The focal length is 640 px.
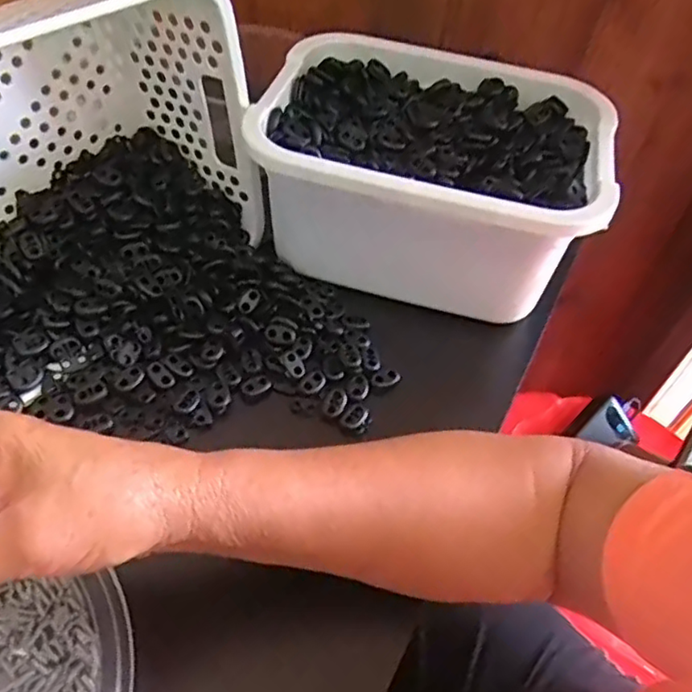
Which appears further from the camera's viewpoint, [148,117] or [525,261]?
[148,117]

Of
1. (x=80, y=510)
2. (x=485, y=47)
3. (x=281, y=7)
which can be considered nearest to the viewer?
(x=80, y=510)

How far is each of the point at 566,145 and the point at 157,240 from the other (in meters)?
0.313

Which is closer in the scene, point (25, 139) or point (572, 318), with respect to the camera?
point (25, 139)

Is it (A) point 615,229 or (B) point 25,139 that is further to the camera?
(A) point 615,229

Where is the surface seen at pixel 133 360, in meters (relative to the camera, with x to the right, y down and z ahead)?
(-0.145, 0.010, 0.436)

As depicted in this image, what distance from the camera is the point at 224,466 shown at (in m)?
0.288

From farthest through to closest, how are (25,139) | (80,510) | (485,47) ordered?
(485,47), (25,139), (80,510)

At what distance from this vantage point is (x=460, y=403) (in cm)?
45.5

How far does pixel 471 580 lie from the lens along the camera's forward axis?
32.9 cm

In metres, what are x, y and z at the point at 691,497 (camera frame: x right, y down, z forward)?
(0.151, 0.066, 0.279)

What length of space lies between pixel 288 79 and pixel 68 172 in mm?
180

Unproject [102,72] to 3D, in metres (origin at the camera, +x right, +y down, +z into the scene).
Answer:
(-0.182, -0.204, 0.476)

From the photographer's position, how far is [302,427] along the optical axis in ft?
1.397

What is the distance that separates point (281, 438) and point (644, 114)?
0.585 m

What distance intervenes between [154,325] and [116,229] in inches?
3.35

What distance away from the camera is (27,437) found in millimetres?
255

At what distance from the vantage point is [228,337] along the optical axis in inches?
17.56

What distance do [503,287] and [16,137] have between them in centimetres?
36.3

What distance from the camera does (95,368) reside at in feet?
1.408

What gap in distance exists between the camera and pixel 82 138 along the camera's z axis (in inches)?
19.08

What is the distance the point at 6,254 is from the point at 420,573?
0.351 m

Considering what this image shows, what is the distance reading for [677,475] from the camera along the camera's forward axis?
294 millimetres
